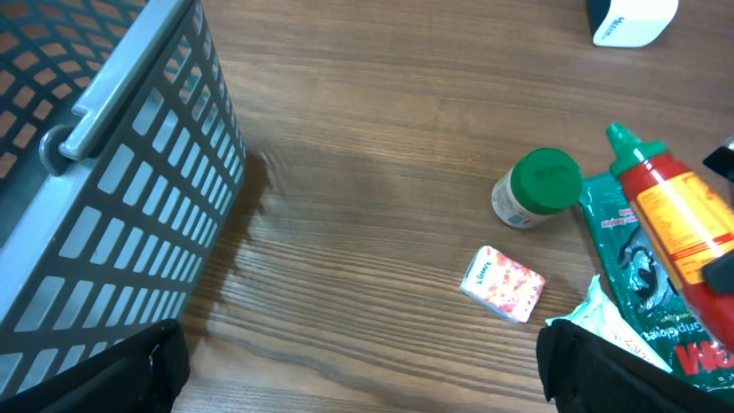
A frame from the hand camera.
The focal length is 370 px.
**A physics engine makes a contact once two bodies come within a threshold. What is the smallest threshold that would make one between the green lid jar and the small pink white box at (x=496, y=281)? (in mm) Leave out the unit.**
37

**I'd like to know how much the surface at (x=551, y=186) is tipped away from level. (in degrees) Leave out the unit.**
2

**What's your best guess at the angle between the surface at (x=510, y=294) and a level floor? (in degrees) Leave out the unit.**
6

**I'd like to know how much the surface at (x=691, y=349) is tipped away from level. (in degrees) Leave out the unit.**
1

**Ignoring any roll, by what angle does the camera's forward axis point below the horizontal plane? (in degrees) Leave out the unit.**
72

